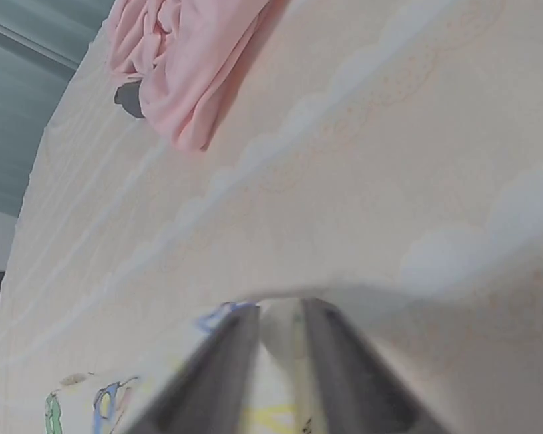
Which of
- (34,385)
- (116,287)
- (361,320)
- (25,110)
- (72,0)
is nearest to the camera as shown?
(361,320)

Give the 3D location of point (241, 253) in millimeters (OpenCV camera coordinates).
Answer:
(-13, 16, 149)

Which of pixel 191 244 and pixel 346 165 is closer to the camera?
pixel 346 165

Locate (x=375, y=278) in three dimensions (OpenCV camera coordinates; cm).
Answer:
(3.0, 1.9, 10.1)

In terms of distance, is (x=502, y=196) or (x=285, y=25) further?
(x=285, y=25)

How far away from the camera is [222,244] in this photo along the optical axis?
0.527 feet

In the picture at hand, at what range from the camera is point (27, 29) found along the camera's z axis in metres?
1.220

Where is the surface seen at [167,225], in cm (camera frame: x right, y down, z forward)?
(-6.2, 0.6, 20.5)

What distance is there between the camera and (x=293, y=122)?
14.3 cm

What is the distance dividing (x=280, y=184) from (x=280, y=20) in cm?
9.9

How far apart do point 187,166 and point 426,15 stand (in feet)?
0.503

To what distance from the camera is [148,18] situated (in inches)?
9.29

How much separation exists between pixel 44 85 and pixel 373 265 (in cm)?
194.9

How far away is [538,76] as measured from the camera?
0.239ft

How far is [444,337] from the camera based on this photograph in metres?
0.083

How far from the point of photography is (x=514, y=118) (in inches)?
3.05

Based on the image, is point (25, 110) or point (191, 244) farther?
point (25, 110)

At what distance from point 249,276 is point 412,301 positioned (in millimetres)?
69

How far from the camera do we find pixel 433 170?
94 mm

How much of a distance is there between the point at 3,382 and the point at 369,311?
833 mm

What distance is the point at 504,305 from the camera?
0.074 m

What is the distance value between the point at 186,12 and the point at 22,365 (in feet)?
1.864

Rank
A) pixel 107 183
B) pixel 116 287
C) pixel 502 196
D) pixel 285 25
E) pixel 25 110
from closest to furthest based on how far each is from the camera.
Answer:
1. pixel 502 196
2. pixel 285 25
3. pixel 116 287
4. pixel 107 183
5. pixel 25 110
